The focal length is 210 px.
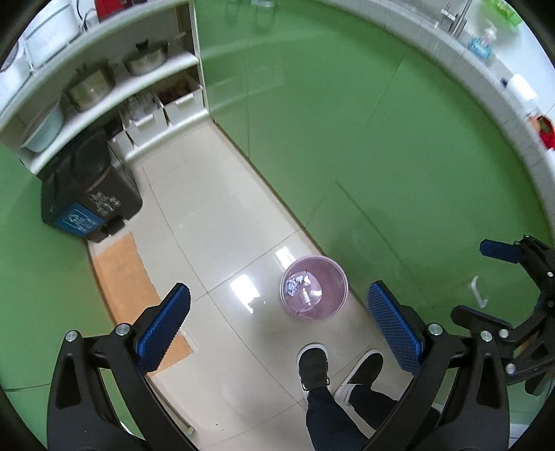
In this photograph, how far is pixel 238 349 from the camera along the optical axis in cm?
70.5

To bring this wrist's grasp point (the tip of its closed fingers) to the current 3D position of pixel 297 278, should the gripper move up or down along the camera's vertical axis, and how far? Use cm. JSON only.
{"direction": "down", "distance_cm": 16.0}

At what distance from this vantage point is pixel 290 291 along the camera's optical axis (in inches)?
29.19

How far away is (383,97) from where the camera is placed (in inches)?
9.64

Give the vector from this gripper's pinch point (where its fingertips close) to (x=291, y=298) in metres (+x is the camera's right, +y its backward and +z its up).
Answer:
(0.053, -0.603, -0.231)

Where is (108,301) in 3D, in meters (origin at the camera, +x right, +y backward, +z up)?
(-0.771, -0.697, -0.349)

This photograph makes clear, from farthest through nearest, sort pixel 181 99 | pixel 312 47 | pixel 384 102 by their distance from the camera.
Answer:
pixel 181 99
pixel 312 47
pixel 384 102

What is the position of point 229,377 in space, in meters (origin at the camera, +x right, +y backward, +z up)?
(-0.186, -0.660, -0.594)

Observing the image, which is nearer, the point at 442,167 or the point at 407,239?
the point at 442,167

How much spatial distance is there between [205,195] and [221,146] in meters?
0.282

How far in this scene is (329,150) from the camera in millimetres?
438

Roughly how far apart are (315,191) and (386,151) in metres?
0.303

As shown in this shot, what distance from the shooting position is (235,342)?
0.714 meters

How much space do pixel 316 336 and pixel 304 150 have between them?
67.3 centimetres

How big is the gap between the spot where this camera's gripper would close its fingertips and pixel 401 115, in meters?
0.286

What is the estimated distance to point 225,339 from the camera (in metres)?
0.715

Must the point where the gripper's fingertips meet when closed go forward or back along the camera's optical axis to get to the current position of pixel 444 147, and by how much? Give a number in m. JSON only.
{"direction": "forward", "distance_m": 0.077}

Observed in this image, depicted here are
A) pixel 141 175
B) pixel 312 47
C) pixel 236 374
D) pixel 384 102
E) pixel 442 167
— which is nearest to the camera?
pixel 442 167

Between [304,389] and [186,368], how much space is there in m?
0.471

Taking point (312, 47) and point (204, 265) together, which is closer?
point (312, 47)

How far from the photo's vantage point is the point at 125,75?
61.1 centimetres

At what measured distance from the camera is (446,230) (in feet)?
0.906

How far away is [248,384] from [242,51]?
1120 millimetres

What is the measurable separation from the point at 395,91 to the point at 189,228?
33.58 inches

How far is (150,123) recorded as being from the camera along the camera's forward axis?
0.808m

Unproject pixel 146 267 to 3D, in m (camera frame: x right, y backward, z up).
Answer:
(-0.555, -0.776, -0.183)

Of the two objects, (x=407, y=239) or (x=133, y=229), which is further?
(x=133, y=229)
